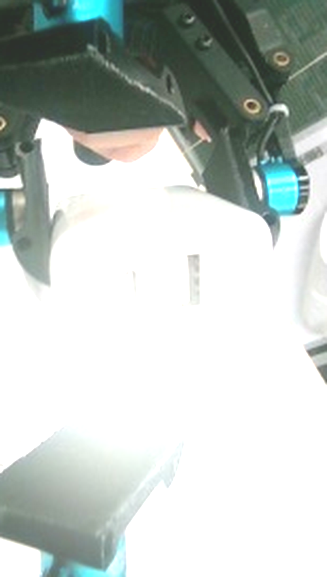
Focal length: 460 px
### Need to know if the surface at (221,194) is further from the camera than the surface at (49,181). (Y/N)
N

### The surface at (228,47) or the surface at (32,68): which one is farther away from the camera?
the surface at (228,47)

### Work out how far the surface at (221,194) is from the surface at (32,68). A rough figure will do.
7 cm

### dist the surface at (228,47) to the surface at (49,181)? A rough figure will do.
21 cm

